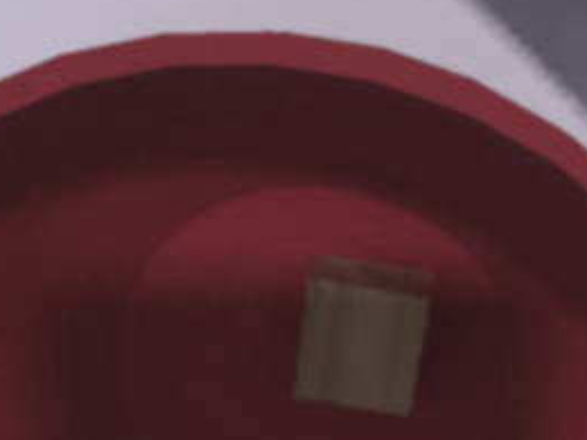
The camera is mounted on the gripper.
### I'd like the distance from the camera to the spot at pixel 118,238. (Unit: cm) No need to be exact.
15 centimetres.

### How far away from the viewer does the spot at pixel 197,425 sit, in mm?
164 millimetres.

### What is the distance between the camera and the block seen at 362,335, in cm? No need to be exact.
14 centimetres.

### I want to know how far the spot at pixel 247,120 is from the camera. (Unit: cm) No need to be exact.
13 centimetres.

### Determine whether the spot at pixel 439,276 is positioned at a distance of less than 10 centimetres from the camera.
No.

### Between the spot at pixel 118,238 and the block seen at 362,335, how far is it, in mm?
37 millimetres.

